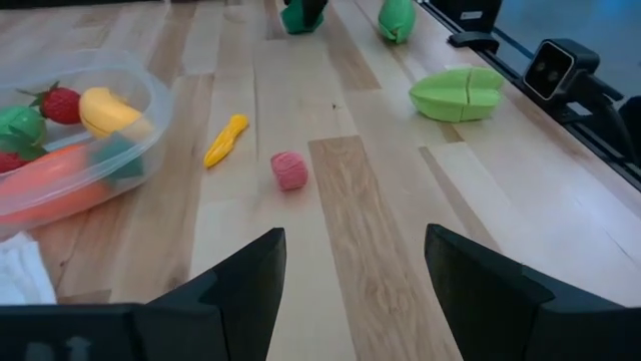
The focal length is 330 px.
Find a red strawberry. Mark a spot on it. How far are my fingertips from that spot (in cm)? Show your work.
Where the fingertips would meet: at (353, 240), depth ≈ 11.0 cm
Red strawberry: at (56, 100), depth ≈ 27.8 cm
Ahead = object depth − fingertip depth = 27.8 − 11.0 = 16.8 cm
Right of the fingertips ≈ -24.1 cm
Down from the fingertips ≈ -9.1 cm
Total distance = √(ahead² + right² + down²) = √(16.8² + (-24.1)² + (-9.1)²) = 30.8 cm
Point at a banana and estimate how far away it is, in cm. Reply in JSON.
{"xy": [107, 114], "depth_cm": 25.5}
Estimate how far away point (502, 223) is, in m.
0.227
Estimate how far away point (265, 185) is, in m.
0.252
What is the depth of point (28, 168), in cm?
19.3
